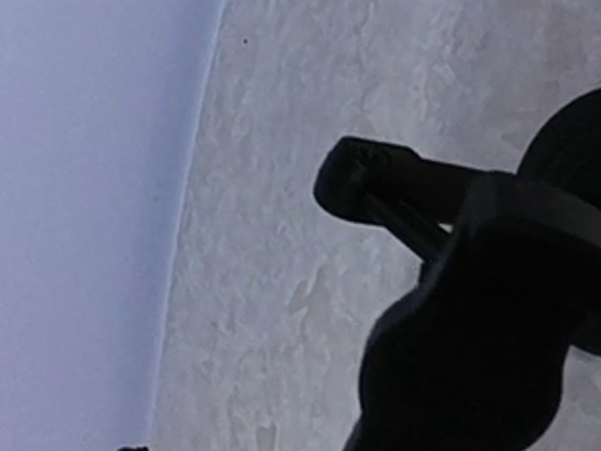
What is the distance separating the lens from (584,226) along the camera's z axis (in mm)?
97

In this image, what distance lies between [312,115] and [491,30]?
0.155 m

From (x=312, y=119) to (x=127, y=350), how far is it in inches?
12.84

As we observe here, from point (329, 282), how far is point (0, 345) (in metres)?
0.340

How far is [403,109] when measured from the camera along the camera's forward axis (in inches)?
14.86

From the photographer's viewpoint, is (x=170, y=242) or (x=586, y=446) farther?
(x=170, y=242)

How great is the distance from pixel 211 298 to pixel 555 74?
1.128ft

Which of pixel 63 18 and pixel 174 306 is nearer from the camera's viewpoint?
pixel 63 18

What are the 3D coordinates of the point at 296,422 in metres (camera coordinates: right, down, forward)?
(-0.005, 0.129, 0.441)

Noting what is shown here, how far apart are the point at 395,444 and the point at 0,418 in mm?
576

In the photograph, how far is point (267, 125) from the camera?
499 mm

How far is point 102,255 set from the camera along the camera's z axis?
0.615m

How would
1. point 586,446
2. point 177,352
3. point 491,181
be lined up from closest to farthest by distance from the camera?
point 491,181 < point 586,446 < point 177,352

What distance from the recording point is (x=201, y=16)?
23.99 inches

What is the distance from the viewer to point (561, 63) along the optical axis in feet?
0.950

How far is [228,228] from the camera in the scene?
0.533 meters

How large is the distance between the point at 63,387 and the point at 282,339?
0.919ft

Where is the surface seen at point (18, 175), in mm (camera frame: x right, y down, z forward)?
(-243, -37, 558)

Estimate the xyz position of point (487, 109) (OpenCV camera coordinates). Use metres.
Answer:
(0.091, -0.057, 0.325)

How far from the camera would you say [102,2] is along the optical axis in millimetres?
559

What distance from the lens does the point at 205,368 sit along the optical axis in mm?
550

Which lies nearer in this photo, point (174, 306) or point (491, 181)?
point (491, 181)

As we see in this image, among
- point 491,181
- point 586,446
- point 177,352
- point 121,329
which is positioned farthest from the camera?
point 121,329
